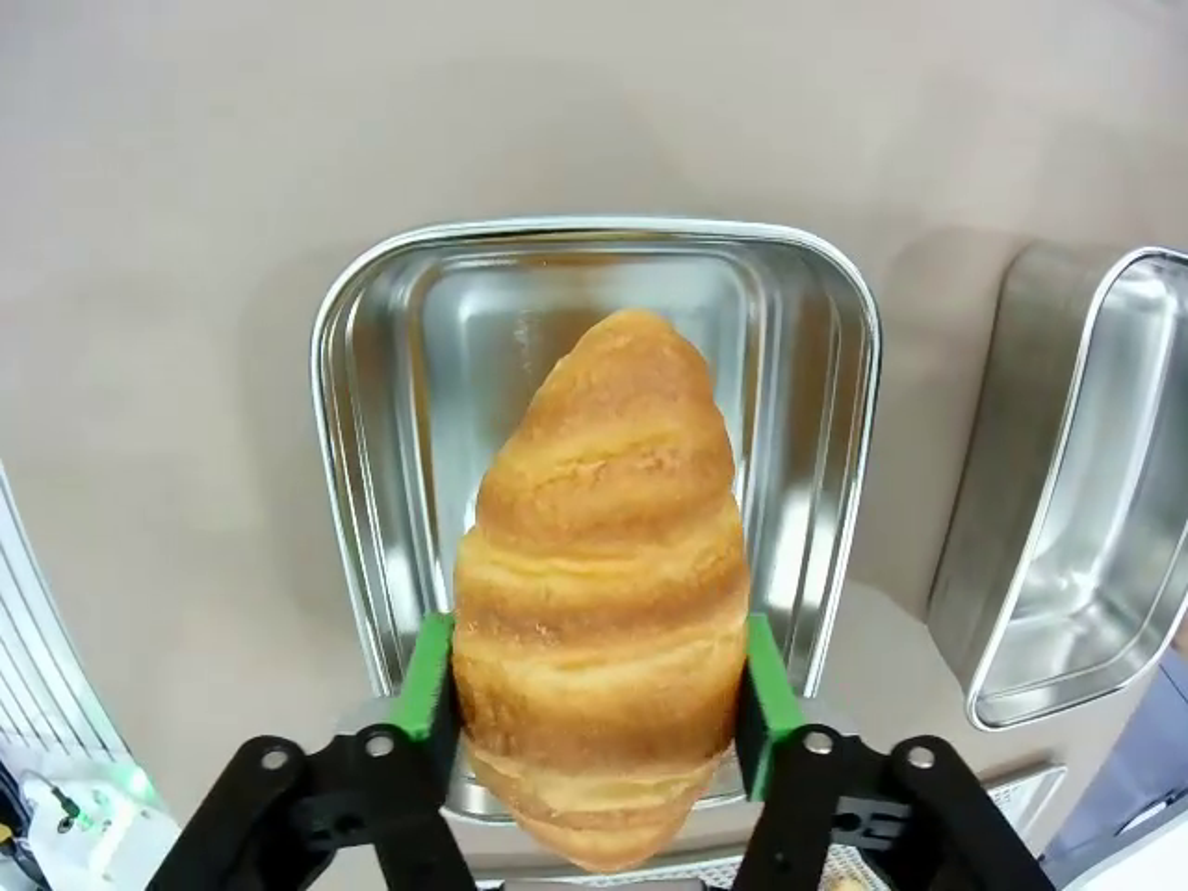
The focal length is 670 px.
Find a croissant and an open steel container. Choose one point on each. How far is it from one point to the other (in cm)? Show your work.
Croissant: at (606, 557), depth ≈ 11.0 cm
Open steel container: at (372, 463), depth ≈ 16.7 cm
Gap across the image ≈ 6.1 cm
Depth gap = 16.7 - 11.0 = 5.7 cm
Straight-line distance = sqrt(gap across the image^2 + depth gap^2) = sqrt(6.1^2 + 5.7^2) = 8.3 cm
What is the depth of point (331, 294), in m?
0.128
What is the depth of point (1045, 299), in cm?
16.9
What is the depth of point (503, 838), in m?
0.289
